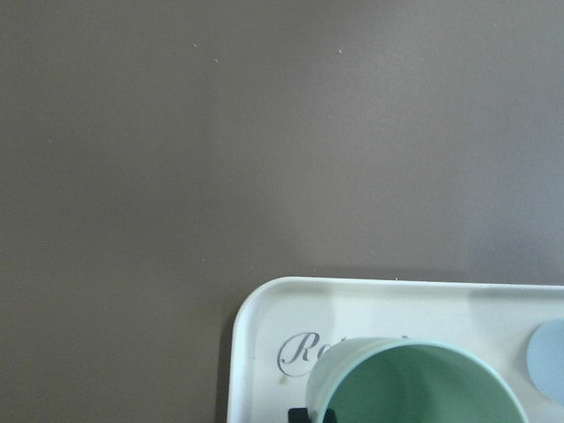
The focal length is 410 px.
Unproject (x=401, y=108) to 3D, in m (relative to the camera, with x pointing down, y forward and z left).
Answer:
(-0.075, 0.294, -0.085)

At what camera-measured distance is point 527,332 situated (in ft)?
0.950

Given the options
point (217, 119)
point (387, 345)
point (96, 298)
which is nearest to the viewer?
point (387, 345)

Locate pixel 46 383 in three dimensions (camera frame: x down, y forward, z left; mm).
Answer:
(98, 234, 136)

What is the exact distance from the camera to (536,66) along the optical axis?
1.046 ft

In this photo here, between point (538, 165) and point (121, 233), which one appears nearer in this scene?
point (121, 233)

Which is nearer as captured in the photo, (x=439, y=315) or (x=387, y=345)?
(x=387, y=345)

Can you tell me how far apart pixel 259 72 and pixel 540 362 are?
11.12 inches

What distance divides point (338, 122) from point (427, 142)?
0.067 m

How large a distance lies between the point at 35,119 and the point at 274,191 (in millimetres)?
153

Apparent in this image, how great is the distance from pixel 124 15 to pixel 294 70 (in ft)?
0.383

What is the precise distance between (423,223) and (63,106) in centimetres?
24.8

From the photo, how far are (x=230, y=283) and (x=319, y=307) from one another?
0.195 ft

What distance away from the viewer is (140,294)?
24.9 centimetres

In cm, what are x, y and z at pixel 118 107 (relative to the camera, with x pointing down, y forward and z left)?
(-6.7, 25.9, 10.4)

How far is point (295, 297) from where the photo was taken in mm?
263

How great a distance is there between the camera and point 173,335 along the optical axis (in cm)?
24.9

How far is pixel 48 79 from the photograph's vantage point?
254 millimetres

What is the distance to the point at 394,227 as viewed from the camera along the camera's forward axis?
0.927 ft

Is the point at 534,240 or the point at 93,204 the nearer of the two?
the point at 93,204

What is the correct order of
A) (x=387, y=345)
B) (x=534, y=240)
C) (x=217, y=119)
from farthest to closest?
(x=534, y=240) → (x=217, y=119) → (x=387, y=345)

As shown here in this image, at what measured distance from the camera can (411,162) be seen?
29.1 cm

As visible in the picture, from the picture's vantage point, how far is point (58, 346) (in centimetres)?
23.8
